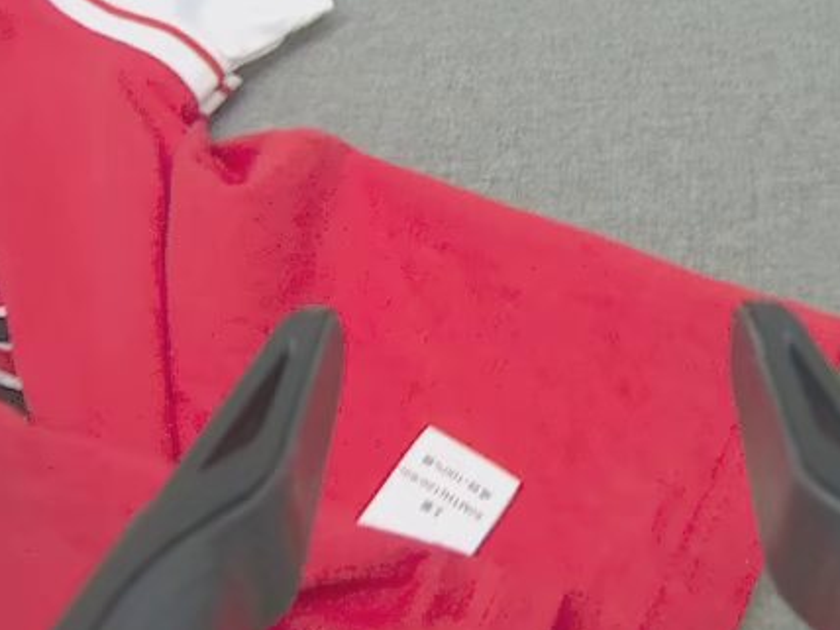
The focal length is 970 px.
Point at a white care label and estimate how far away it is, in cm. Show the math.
Position in the image: (442, 497)
Opposite edges: (393, 473), (489, 531)
Size in the image = √((489 − 393)² + (531 − 473)²) = 112 px
Physical size ≈ 2.5 cm
Depth = focal length × physical size ÷ size in the image = 970 × 2.5 ÷ 112 = 21.7 cm
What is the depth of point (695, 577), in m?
0.19
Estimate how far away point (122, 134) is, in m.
0.27
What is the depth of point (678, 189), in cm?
25.5
